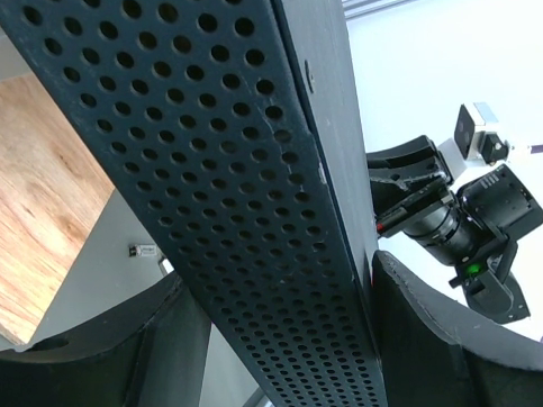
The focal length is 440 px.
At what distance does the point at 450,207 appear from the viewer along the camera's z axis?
1.411ft

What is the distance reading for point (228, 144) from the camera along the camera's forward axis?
81 mm

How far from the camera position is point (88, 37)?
6.9 cm

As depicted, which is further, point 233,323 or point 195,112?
point 233,323

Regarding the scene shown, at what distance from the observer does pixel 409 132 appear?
0.880 metres

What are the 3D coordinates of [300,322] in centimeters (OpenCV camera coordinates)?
(0.8, 3.2, 11.9)

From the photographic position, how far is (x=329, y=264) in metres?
0.101

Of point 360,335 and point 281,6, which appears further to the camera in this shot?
point 360,335

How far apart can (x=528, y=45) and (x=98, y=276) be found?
2.795 feet

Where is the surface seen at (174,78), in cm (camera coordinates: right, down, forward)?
(-1.6, -2.1, 7.2)

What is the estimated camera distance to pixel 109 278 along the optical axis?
19.17 inches

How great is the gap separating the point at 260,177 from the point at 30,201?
375mm

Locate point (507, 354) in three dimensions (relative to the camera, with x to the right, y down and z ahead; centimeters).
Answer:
(3.4, 2.2, 6.2)

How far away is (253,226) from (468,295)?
1.383ft

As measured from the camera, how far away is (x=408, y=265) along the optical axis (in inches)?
34.54

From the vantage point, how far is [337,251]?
0.098 m

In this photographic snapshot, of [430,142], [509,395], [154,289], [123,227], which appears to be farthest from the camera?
[123,227]

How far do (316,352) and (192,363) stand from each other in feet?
0.122

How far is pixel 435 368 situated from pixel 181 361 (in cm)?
5.9

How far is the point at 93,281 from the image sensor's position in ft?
1.521

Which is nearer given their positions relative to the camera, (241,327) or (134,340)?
(134,340)

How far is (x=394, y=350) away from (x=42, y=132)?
0.412 metres

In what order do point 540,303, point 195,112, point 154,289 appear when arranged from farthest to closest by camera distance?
point 540,303, point 154,289, point 195,112
